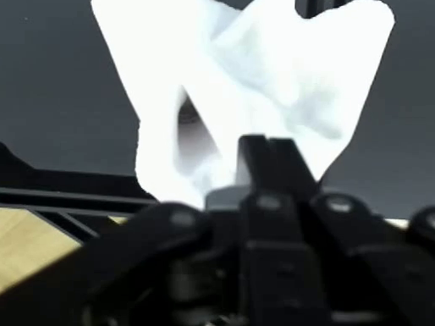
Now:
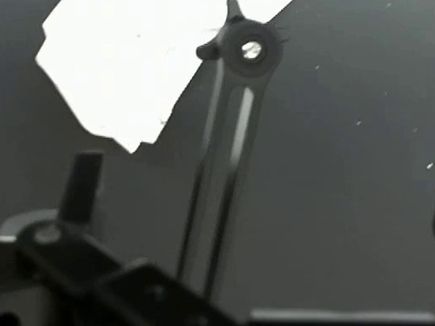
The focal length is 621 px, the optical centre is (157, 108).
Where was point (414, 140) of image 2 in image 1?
out of view
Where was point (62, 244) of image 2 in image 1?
on the gripper
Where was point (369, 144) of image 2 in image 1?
out of view
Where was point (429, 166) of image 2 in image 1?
out of view
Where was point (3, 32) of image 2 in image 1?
out of view
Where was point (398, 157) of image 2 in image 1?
out of view
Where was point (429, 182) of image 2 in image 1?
out of view
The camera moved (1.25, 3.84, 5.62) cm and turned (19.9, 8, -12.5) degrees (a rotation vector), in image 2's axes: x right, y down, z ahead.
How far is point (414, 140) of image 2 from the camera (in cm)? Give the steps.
Same point in image 1: out of view, so can't triangulate
Depth ≈ 49.9 cm
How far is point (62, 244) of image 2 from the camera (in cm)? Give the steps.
Same point in image 1: it moves with the camera, so can't triangulate
Depth ≈ 11.3 cm
